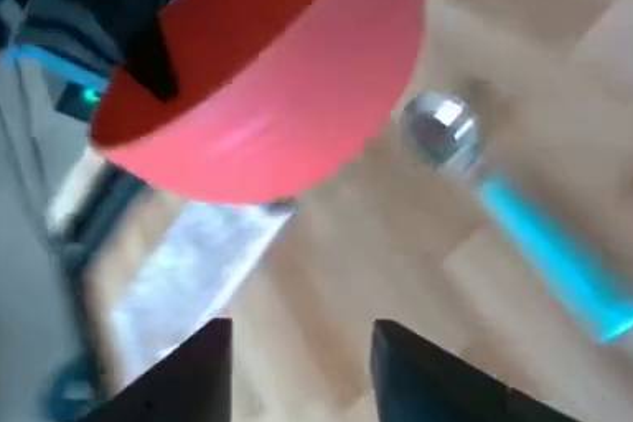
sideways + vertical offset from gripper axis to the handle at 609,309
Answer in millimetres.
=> right by 158 millimetres, down by 58 millimetres
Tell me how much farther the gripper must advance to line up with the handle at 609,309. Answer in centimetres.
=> 13.7 centimetres
